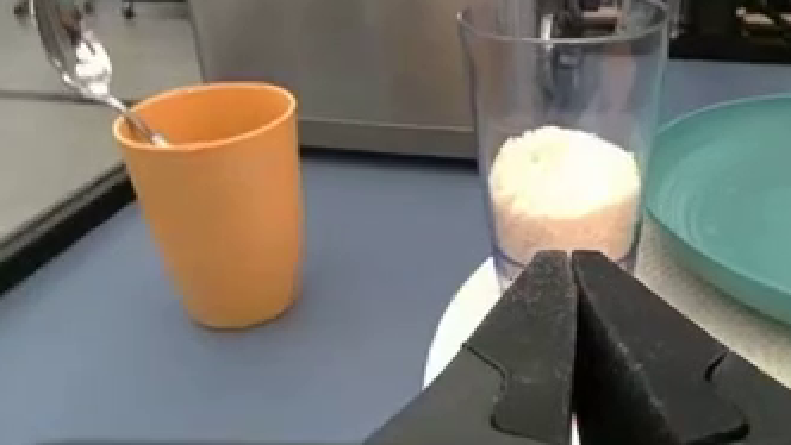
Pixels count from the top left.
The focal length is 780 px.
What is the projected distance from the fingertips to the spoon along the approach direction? To be level with the spoon, the gripper must still advance 0.237 m.
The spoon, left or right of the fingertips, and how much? Laterally, the spoon lies away from the gripper tips by 0.199 m to the left.
